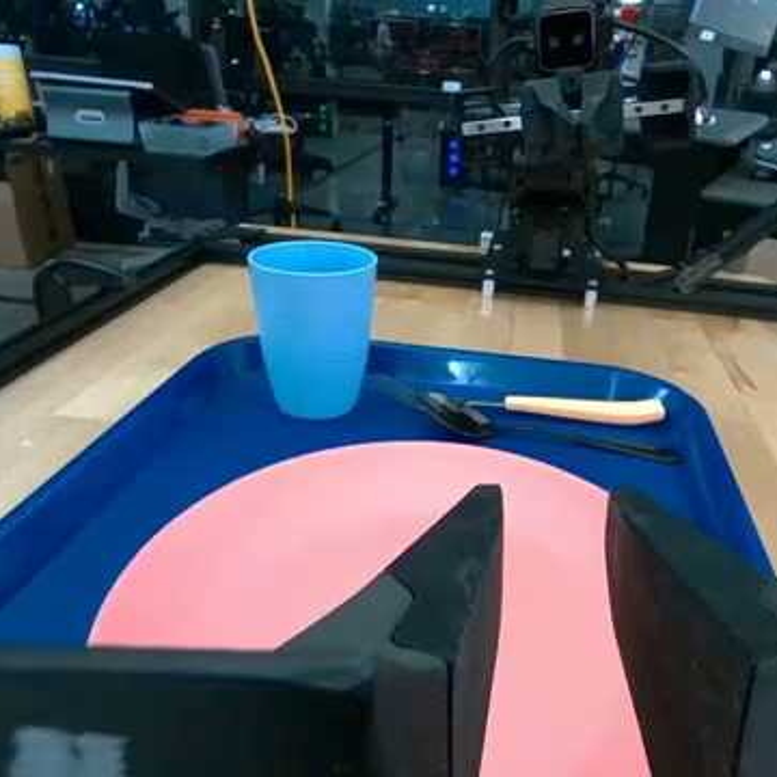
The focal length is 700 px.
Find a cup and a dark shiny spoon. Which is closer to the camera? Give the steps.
Cup: pixel (301, 298), depth: about 42.0 cm
Dark shiny spoon: pixel (460, 417), depth: about 46.7 cm
Depths: 42.0 < 46.7
Answer: cup
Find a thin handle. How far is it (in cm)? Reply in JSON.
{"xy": [603, 411], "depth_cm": 49.0}
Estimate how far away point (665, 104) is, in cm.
53.9
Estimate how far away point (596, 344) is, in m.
0.64
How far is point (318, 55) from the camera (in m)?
3.35
